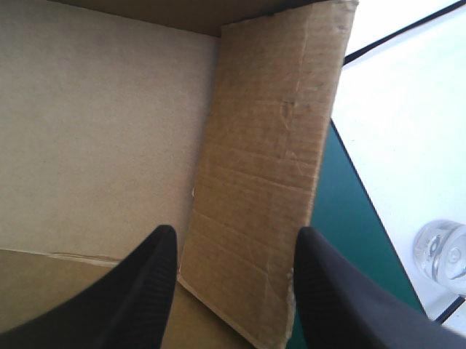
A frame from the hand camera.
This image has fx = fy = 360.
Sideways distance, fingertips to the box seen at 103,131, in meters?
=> Left 0.097 m
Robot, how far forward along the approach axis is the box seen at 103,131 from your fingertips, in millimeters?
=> Roughly 154 mm
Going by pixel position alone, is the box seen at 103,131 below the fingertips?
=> No
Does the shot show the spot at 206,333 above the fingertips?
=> No
